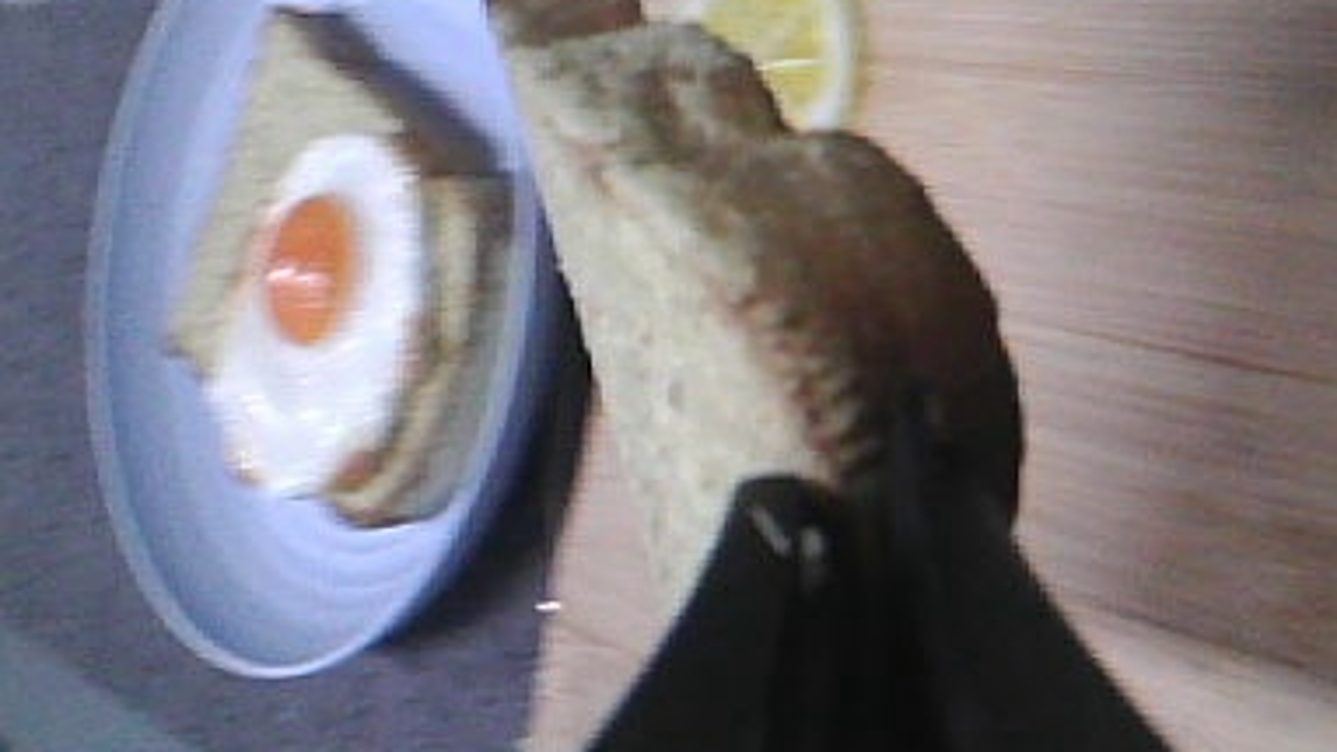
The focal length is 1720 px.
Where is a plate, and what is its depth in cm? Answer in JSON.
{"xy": [267, 582], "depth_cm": 48.5}
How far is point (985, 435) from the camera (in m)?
0.118
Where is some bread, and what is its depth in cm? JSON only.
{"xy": [323, 82], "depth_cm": 48.0}
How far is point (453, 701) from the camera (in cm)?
44.1
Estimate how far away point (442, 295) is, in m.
0.427
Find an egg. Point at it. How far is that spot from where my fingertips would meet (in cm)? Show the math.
Where the fingertips would meet: pixel (873, 603), depth ~ 11.7 cm
Egg: pixel (330, 302), depth ~ 44.1 cm
Ahead = object depth - fingertip depth = 44.1 - 11.7 = 32.4 cm
Right of the fingertips ~ -13.0 cm
Down from the fingertips ~ 1.2 cm
Straight-line distance = sqrt(ahead**2 + right**2 + down**2) = sqrt(32.4**2 + (-13.0)**2 + 1.2**2) = 34.9 cm
